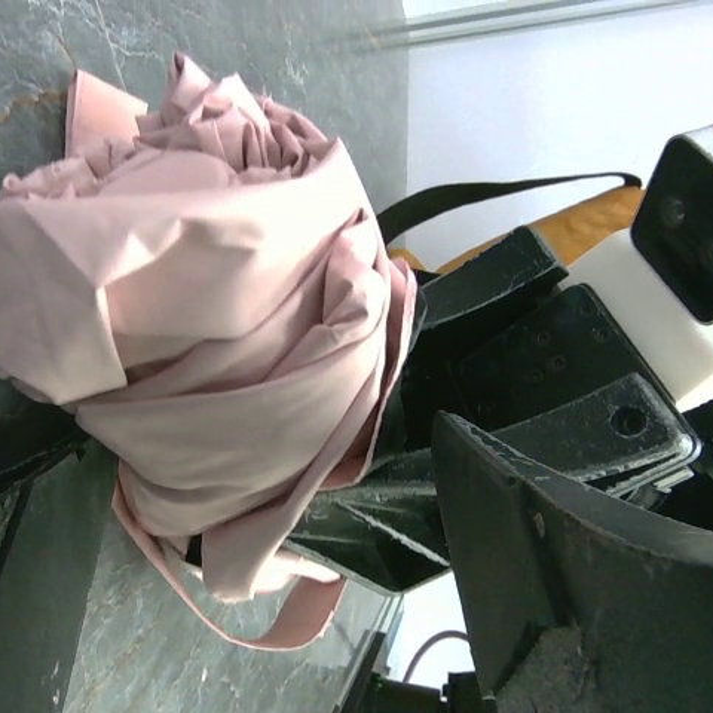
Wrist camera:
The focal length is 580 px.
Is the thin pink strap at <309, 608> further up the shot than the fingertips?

No.

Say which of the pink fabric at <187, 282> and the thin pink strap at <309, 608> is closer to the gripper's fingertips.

The answer is the pink fabric.

